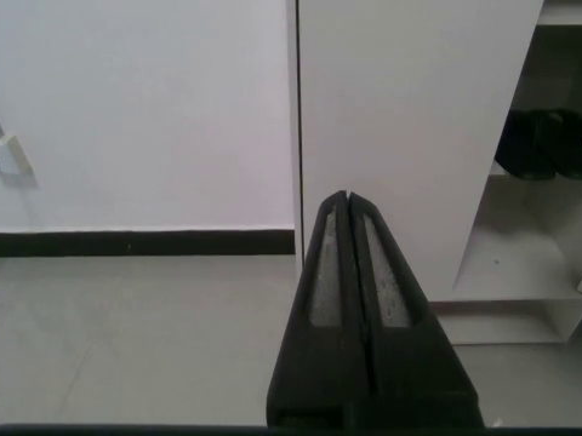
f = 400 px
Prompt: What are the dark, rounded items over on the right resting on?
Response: The dark items are resting on a shelf in the white cabinet.

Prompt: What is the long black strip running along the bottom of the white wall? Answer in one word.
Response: Baseboard

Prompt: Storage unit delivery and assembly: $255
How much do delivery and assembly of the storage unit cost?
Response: $255

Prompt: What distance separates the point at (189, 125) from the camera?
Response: It's about 86.4 cm away.

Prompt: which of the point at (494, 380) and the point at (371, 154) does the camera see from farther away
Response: The point at (494, 380) is deeper.

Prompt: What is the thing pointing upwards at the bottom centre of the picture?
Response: A black gripper

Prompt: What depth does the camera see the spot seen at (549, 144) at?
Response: Around 66.9 cm.

